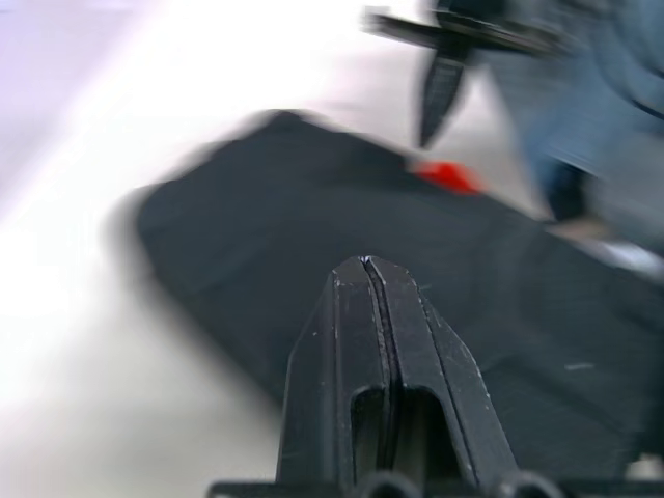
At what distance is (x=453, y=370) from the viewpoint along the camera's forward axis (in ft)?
0.21

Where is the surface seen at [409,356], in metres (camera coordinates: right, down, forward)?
(0.012, 0.016, 0.064)

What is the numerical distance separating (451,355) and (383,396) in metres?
0.01

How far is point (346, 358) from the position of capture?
6.2 cm

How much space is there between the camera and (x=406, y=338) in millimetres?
67

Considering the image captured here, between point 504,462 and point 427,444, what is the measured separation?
1.0 centimetres

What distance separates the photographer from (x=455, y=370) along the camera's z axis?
0.06 m

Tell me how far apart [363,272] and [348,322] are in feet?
0.05

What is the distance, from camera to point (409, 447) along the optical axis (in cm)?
6.2

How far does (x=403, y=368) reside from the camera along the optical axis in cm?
6.2

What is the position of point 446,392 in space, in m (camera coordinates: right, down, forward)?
(0.017, 0.021, 0.060)

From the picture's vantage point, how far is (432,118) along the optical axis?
0.855 ft

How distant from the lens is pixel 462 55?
0.25m

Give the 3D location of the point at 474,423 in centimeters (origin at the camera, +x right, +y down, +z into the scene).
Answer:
(2.0, 2.5, 5.7)

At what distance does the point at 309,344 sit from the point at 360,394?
0.045ft

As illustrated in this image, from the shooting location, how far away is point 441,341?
6.8cm
